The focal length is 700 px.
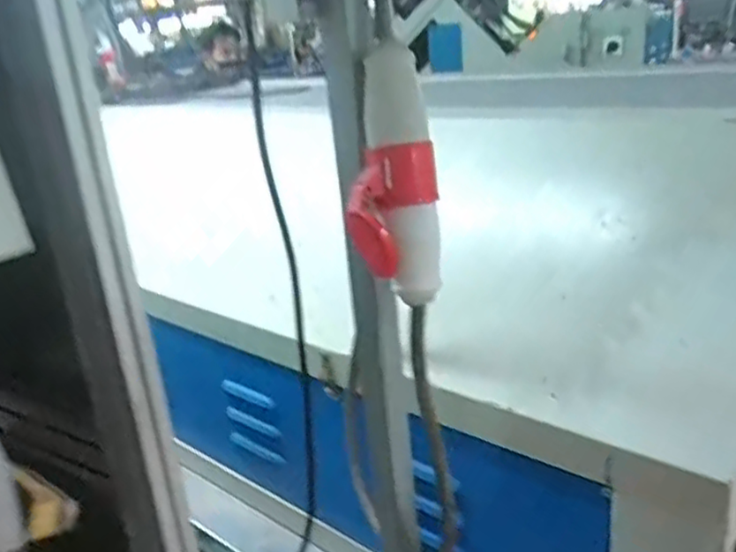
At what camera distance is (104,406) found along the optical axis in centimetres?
59.5

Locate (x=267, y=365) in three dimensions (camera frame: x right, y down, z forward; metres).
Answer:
(-0.142, 0.127, 0.989)

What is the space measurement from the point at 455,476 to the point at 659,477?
243 mm

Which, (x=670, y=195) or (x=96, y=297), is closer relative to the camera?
(x=96, y=297)

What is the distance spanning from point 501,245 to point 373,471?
0.567 meters

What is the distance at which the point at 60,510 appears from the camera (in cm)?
45.7

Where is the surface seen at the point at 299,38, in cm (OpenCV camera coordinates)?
(-5.8, -20.1, 59.0)

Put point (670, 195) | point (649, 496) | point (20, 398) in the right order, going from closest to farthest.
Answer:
point (649, 496)
point (20, 398)
point (670, 195)

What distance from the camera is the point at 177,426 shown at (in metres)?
1.241

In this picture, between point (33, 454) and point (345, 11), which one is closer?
point (345, 11)

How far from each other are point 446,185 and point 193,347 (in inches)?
19.08

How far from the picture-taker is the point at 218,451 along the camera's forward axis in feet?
3.850

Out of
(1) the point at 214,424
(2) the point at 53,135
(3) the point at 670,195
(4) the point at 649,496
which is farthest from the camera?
(1) the point at 214,424

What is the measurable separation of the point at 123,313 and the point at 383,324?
22.1 centimetres

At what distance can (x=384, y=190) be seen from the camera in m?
0.532

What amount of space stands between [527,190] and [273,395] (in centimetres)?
47.3

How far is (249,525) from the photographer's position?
43.16 inches

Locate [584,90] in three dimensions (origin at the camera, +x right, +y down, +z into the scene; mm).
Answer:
(356, -305, 1149)

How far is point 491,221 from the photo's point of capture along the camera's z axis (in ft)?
3.755

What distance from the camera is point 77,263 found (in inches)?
21.11

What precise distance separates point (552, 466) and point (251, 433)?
1.732 ft

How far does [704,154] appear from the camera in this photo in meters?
0.811
